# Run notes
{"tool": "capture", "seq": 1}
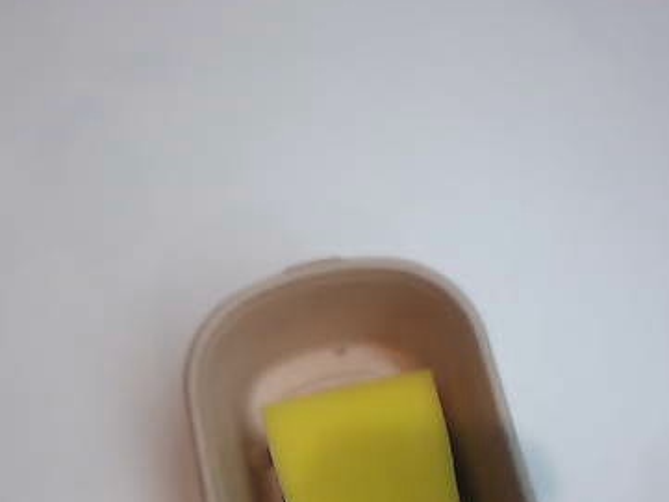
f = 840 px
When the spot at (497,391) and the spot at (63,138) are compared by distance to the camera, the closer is the spot at (497,391).
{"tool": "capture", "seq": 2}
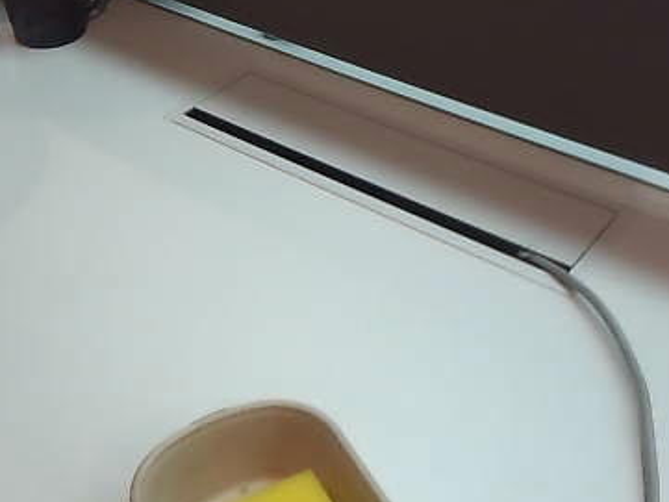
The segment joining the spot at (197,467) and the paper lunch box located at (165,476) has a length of 20 millimeters.
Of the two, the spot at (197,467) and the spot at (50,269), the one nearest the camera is the spot at (197,467).
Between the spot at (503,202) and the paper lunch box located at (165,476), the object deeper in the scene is the spot at (503,202).
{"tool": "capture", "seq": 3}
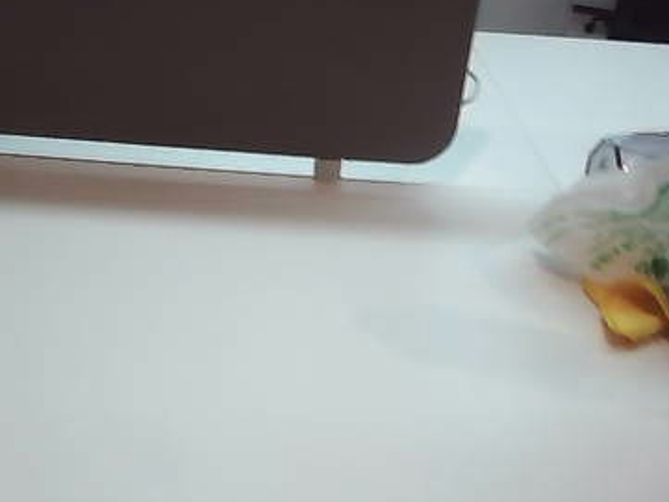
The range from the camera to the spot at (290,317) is 492 millimeters.
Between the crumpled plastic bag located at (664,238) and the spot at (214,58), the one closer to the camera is the crumpled plastic bag located at (664,238).
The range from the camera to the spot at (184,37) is 638 millimeters.
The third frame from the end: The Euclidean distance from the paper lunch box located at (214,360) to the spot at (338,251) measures 89 millimeters.
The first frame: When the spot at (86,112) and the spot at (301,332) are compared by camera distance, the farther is the spot at (86,112).
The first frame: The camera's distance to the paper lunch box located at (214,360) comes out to 319 millimeters.
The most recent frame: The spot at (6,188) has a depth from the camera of 643 millimeters.
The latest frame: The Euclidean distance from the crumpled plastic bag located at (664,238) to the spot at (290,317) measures 219 millimeters.
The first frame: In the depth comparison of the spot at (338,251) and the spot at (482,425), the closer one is the spot at (482,425).
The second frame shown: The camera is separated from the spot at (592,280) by 591 millimeters.
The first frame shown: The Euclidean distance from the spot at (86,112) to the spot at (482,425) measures 245 millimeters.
